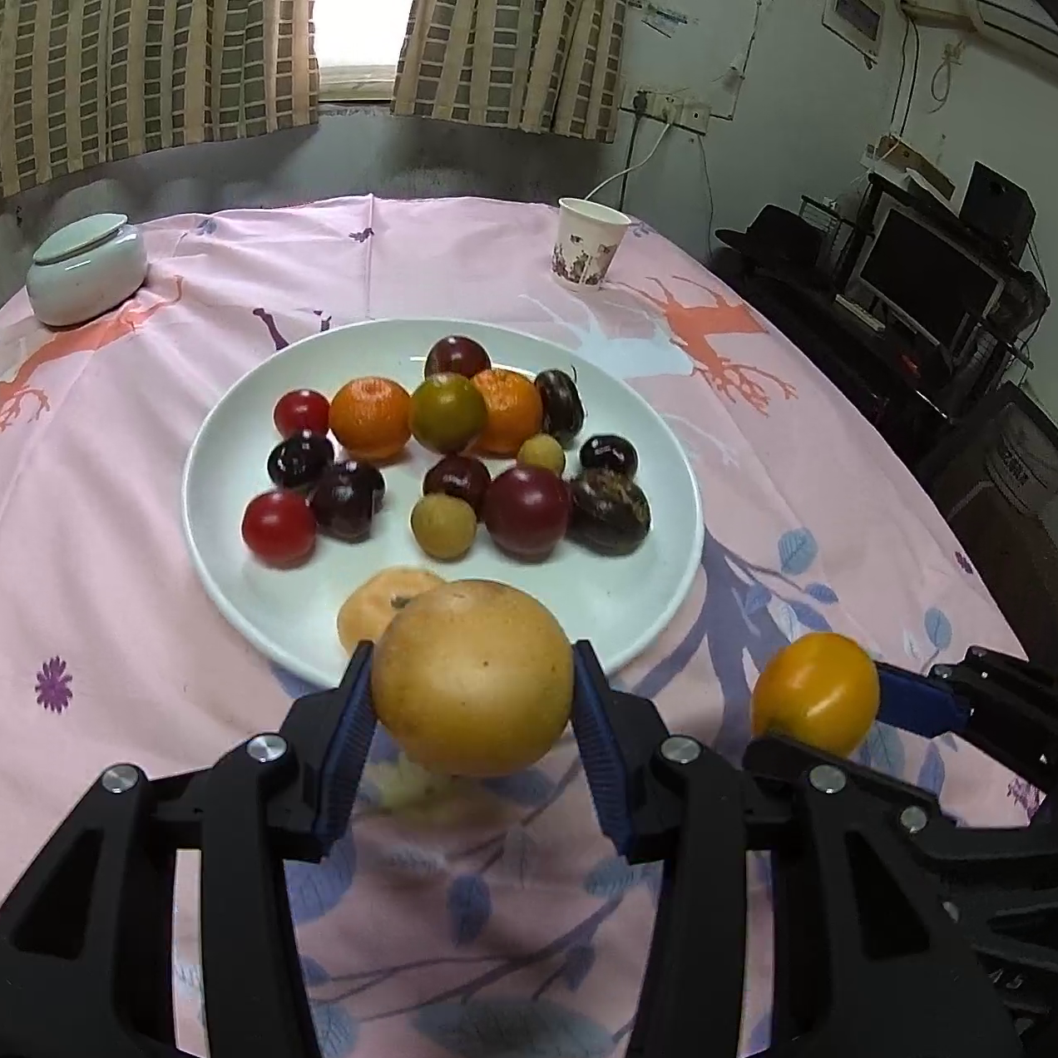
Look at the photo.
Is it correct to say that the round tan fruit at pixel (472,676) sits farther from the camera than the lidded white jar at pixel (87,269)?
No.
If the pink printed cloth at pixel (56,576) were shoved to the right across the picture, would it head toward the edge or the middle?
The middle.
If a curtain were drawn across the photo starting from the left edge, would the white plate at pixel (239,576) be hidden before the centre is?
Yes.
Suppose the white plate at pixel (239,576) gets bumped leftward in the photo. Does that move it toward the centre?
No.
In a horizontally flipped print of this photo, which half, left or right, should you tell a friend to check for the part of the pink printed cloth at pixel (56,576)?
Right.
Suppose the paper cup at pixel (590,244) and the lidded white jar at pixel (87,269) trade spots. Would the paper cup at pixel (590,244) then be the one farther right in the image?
No.
